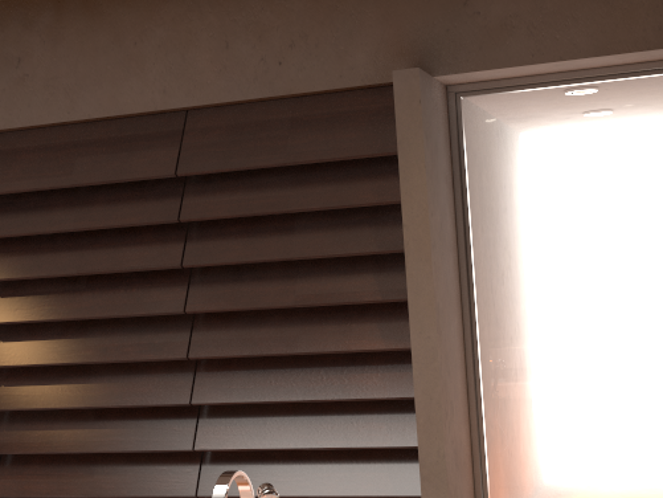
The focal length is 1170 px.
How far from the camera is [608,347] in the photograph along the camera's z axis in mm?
4671

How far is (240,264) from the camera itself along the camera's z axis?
15.9 ft

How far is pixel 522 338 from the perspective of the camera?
477 centimetres

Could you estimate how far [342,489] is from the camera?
182 inches

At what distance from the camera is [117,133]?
5047mm

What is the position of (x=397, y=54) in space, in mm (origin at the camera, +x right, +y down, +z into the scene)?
(259, -763, 4634)

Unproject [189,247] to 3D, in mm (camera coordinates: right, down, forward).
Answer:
(-589, -8, 4859)

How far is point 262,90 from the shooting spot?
15.7 ft

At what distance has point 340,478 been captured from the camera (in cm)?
465

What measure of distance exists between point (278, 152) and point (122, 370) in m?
1.16

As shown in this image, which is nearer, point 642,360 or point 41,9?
point 642,360

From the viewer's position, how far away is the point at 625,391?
4651 millimetres

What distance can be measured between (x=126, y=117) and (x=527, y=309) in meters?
1.89

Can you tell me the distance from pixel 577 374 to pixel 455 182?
910 mm

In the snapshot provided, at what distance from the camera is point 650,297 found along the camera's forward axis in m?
4.62

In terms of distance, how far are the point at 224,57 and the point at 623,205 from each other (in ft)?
5.65

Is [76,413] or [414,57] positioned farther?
[76,413]

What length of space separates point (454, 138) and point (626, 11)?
33.5 inches

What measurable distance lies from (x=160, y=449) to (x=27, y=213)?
1193 millimetres

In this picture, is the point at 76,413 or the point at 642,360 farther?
the point at 76,413

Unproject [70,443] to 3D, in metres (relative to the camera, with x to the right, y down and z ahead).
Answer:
(-1.12, 0.83, 5.00)
